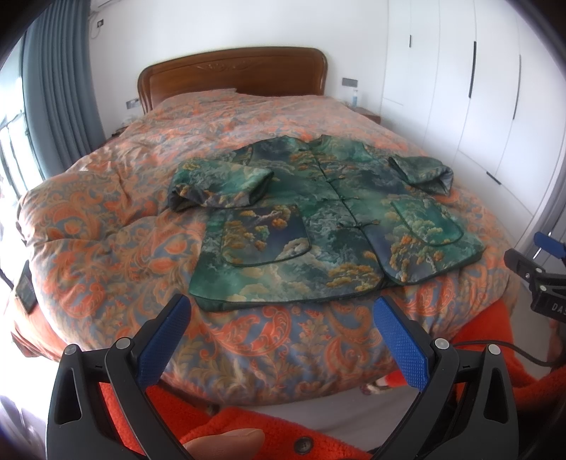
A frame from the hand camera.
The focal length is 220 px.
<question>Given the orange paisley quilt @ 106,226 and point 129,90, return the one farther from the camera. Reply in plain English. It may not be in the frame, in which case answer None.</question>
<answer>I think point 129,90.</answer>
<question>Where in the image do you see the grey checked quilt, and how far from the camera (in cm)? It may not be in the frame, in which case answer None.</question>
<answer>None</answer>
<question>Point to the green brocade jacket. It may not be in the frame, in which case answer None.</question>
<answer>329,219</answer>
